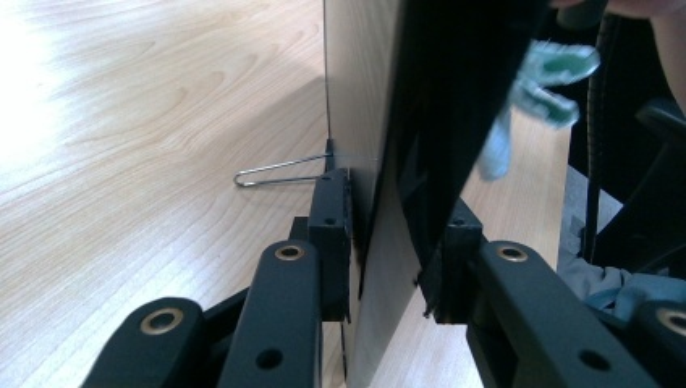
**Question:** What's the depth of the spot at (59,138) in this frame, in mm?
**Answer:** 229 mm

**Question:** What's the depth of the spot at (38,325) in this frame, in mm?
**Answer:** 169 mm

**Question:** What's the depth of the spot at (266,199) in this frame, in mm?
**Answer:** 254 mm

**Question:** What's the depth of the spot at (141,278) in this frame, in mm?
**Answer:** 196 mm

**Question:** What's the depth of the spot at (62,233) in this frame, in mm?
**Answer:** 196 mm

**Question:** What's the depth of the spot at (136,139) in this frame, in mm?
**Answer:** 248 mm

